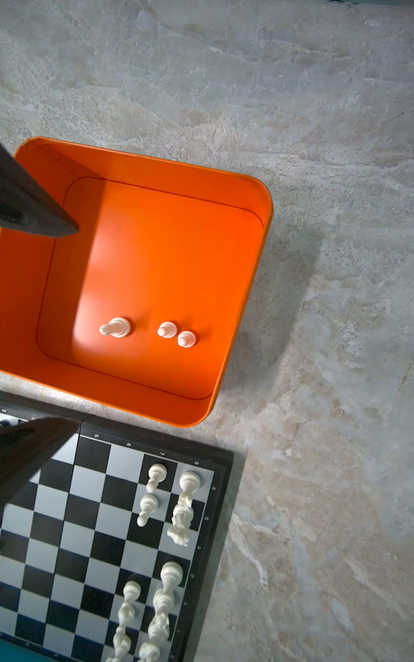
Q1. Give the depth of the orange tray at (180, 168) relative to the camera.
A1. 6.4 inches

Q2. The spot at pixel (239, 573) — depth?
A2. 9.5 inches

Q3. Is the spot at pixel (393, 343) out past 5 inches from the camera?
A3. yes

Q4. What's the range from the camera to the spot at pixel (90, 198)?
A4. 8.9 inches

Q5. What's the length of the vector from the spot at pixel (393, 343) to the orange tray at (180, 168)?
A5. 8.6 inches

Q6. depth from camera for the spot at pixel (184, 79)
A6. 8.3 inches

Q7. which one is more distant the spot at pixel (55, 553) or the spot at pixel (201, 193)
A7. the spot at pixel (55, 553)

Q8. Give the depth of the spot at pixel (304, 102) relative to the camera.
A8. 7.9 inches

